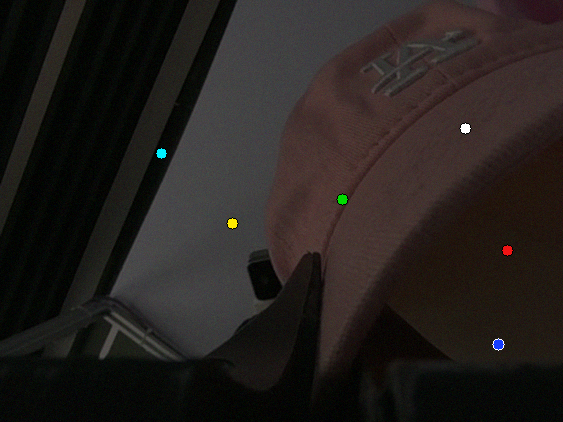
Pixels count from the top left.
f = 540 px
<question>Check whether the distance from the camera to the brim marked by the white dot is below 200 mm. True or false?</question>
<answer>true</answer>
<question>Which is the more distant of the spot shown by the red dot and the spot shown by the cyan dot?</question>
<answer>Farther: the spot shown by the cyan dot</answer>
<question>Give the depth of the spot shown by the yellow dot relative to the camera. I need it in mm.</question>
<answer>Estimated at 1023 mm.</answer>
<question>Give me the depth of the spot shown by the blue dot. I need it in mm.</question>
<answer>153 mm from the camera.</answer>
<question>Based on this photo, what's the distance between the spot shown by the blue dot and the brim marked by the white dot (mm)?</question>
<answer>Just about 84 mm.</answer>
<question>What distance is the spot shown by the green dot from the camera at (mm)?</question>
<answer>Estimated at 127 mm.</answer>
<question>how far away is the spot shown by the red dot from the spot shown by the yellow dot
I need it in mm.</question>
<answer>877 mm</answer>
